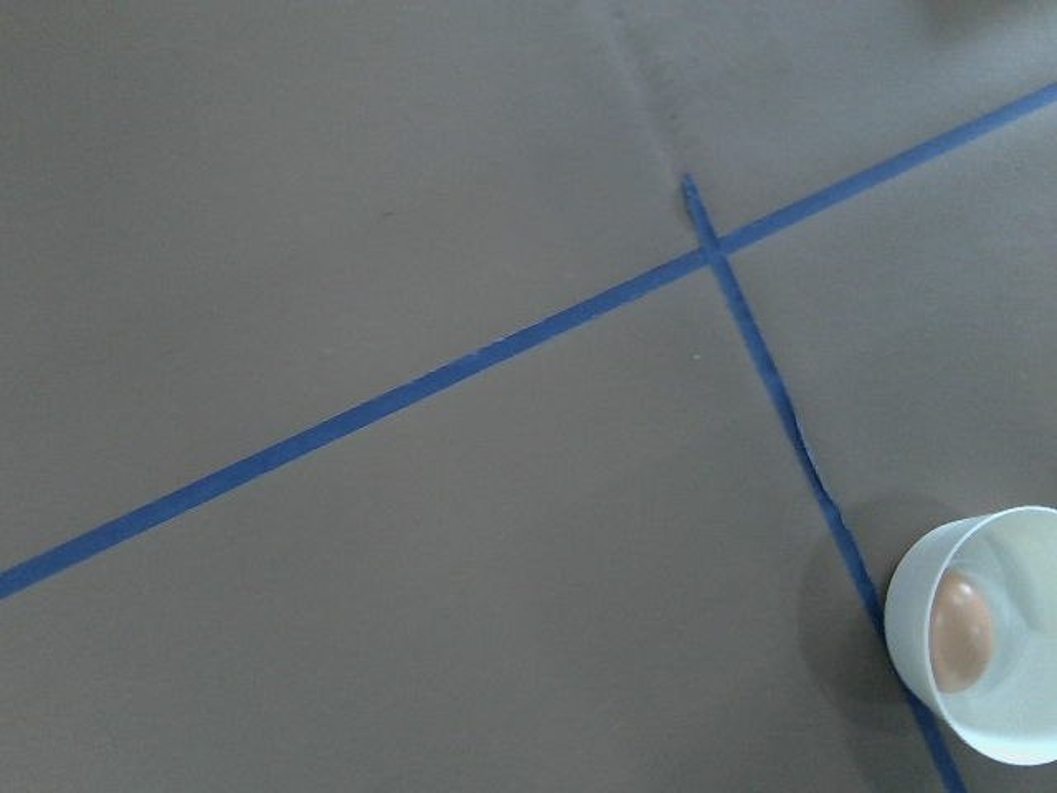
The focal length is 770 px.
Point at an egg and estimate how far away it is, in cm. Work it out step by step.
Position in the image: (963, 620)
Edges: (962, 572), (962, 689)
Size in pixels = 689 − 572 = 117 px
Actual size ≈ 6.1 cm
Depth = focal length × actual size ÷ size in pixels = 770 × 6.1 ÷ 117 = 40.1 cm
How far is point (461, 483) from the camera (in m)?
0.363
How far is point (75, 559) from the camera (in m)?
0.327
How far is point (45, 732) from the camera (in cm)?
32.1
